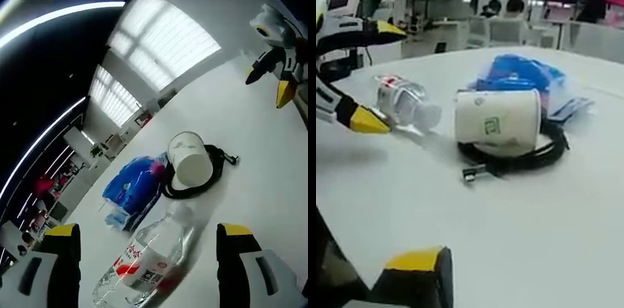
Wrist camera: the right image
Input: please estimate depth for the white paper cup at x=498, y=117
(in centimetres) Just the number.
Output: 26.0
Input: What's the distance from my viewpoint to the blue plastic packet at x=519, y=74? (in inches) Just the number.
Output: 16.3
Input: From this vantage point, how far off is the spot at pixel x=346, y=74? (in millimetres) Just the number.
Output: 674
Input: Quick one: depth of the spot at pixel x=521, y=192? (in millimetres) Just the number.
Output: 240
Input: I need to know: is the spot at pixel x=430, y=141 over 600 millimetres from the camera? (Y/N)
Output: N
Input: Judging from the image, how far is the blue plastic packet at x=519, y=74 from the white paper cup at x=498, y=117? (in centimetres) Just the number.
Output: 18.8
